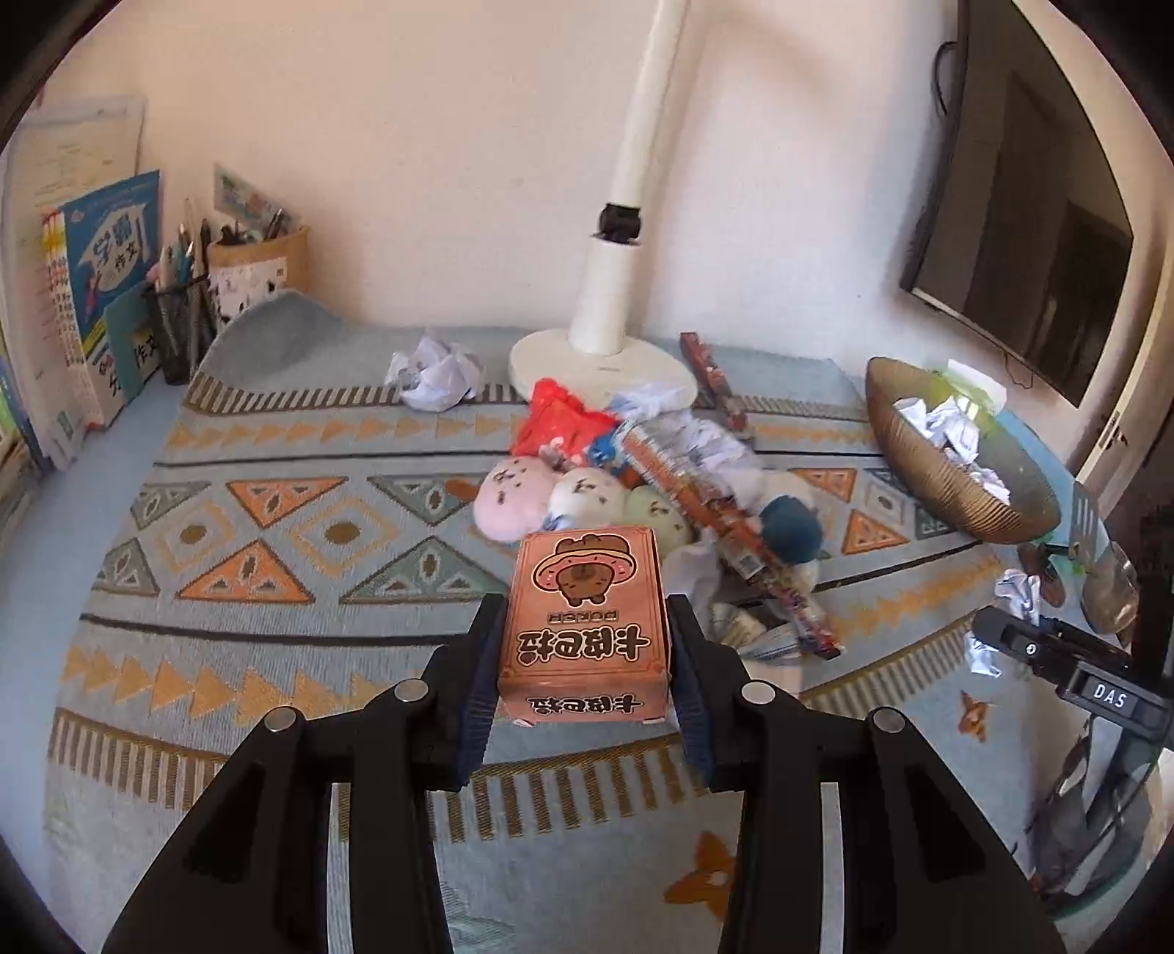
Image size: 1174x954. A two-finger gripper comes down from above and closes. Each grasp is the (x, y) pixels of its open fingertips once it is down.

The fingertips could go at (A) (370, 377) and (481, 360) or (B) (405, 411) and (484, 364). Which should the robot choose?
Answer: B

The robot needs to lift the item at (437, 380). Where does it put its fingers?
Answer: [[379, 379], [493, 390]]

